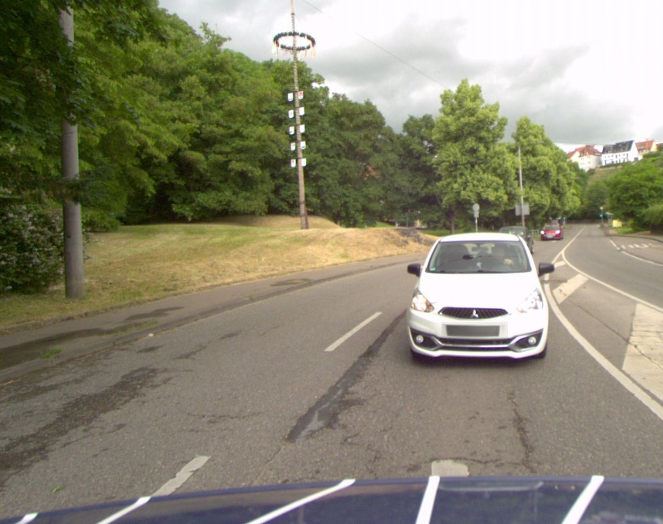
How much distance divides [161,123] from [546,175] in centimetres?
4447

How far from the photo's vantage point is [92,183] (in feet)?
34.3

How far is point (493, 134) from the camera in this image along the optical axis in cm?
4193

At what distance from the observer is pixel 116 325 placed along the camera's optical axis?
998cm

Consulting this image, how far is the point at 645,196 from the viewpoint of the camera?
4216 cm

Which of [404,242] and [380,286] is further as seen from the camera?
[404,242]

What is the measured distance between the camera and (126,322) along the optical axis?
10.3 metres

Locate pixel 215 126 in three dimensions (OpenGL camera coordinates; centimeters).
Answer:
(-811, 1016, -3812)

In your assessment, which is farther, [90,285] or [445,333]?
[90,285]

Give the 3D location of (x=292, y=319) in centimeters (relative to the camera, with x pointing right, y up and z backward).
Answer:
(-64, -110, -981)

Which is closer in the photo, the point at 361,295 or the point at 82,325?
the point at 82,325

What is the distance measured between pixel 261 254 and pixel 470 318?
16968mm

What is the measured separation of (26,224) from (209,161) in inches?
1171

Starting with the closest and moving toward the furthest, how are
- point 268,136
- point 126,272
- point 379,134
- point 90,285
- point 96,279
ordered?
point 90,285, point 96,279, point 126,272, point 268,136, point 379,134

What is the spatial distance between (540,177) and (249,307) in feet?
170

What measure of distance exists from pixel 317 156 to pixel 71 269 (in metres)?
37.2

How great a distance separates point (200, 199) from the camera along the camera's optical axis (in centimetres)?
3892

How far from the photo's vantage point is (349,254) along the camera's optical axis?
79.0 feet

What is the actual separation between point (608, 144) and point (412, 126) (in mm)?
32969

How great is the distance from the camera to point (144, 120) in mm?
24712

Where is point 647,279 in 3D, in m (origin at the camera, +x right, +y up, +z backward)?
(9.15, -0.56, -12.47)

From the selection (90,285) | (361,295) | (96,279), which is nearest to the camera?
(361,295)

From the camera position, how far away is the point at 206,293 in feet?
45.0
